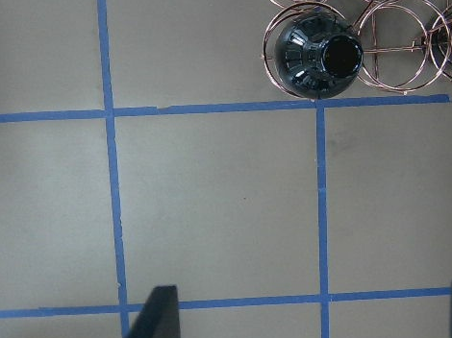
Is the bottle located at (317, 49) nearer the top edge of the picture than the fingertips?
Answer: Yes.
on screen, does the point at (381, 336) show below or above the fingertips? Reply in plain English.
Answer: The point at (381, 336) appears below the fingertips in the shot.
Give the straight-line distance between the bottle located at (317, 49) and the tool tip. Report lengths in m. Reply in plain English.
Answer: It's 0.154 metres.
